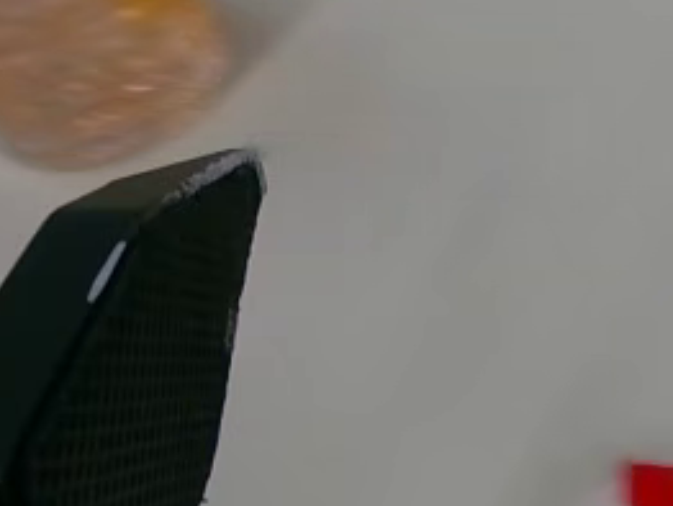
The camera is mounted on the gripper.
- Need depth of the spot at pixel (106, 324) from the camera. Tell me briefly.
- Depth: 71 mm.
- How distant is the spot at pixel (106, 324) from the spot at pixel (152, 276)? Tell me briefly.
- Somewhere around 8 mm.
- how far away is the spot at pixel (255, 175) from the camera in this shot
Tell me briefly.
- Close to 108 mm.
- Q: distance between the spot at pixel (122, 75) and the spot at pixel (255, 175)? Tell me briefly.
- Just about 159 mm.
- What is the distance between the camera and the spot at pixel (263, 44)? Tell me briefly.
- 291 mm or so.
